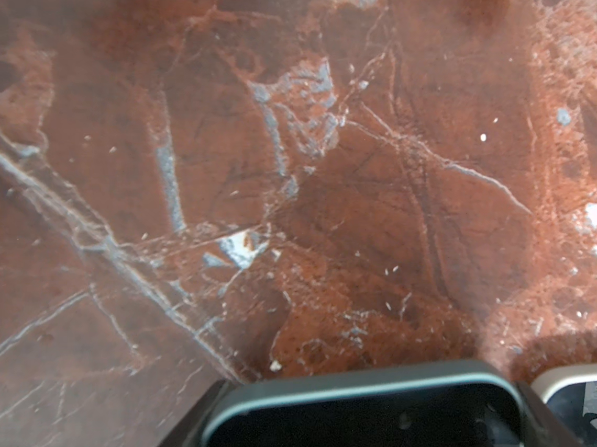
### Give the depth of the spot at <34, 113> relative to the camera.
4.4 inches

### Give the depth of the spot at <111, 40> relative to the camera.
4.3 inches

### Give the depth of the spot at <519, 444> relative to the camera.
2.7 inches

### Give the depth of the spot at <561, 335> relative to the camera.
3.8 inches

